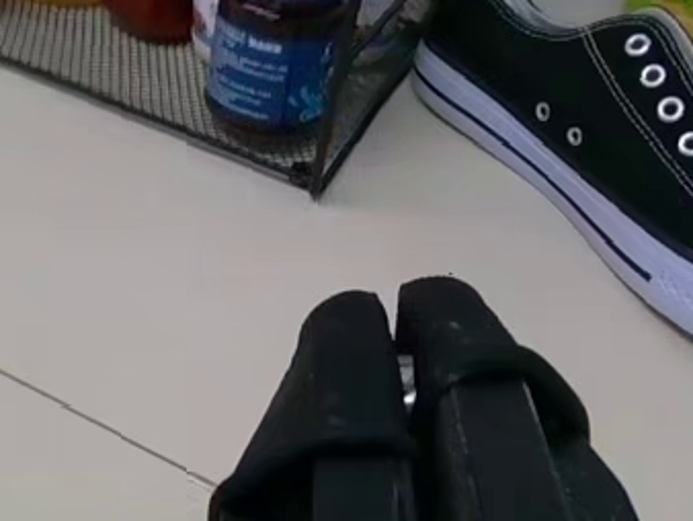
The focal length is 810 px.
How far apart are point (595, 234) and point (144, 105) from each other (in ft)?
0.710

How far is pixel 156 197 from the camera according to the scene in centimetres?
33.9

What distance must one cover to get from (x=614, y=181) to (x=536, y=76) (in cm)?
6.2

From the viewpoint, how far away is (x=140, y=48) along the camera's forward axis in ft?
1.361

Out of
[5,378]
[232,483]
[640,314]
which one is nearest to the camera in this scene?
[232,483]

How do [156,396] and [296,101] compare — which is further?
[296,101]

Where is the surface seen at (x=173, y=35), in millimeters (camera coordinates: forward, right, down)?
(415, -90, -117)

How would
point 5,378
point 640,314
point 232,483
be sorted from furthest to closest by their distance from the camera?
point 640,314, point 5,378, point 232,483

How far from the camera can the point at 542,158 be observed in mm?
376

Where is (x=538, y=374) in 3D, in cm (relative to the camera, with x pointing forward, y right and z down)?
(7.4, 1.7, 1.0)

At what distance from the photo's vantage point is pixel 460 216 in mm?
364

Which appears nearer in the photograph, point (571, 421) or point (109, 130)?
point (571, 421)

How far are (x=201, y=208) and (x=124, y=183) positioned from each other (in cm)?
3.6

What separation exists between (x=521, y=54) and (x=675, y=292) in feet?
0.427

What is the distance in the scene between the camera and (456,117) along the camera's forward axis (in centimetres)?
41.0

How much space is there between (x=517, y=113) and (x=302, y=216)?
11.5cm

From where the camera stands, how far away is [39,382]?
260 millimetres

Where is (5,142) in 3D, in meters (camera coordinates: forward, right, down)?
(0.343, -0.149, -0.051)

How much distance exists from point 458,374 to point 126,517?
7.35 inches

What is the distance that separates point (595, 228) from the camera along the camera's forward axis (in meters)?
0.353

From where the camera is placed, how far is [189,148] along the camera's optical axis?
0.367 m

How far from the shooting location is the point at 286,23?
1.089ft

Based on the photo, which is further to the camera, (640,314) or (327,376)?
(640,314)
